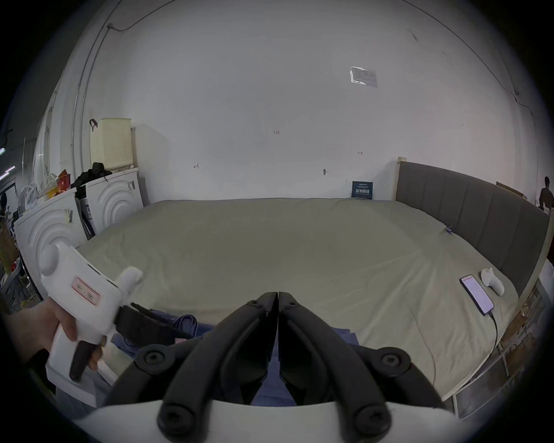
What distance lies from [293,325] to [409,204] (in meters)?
1.169

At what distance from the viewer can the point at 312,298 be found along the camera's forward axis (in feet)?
1.075

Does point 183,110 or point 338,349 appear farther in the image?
point 183,110

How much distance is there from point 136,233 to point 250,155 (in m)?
0.868

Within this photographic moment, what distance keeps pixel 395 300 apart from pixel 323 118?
1115 mm

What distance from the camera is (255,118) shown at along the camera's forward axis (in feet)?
3.240

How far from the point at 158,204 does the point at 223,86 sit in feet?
3.392

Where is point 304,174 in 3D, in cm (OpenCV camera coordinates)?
(19.7, -33.8, 111.5)

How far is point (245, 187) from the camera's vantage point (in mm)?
1177

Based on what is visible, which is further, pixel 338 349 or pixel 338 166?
pixel 338 166

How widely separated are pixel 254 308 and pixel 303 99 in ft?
4.036

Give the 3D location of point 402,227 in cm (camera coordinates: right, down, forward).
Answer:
(55.2, 2.4, 58.7)

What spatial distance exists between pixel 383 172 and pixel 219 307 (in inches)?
52.35

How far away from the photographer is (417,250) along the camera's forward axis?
428 millimetres

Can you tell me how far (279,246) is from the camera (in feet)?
1.738

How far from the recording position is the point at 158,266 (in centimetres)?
40.9

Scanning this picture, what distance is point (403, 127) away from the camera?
0.896 metres

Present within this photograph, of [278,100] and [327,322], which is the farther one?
[278,100]

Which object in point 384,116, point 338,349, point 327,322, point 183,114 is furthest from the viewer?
point 183,114

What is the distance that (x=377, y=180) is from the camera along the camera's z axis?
1.085 meters

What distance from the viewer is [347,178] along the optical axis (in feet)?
3.626

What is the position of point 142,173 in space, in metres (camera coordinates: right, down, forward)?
(-1.278, -0.457, 1.168)

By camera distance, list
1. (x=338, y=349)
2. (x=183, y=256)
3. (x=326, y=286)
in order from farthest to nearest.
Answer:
(x=183, y=256), (x=326, y=286), (x=338, y=349)
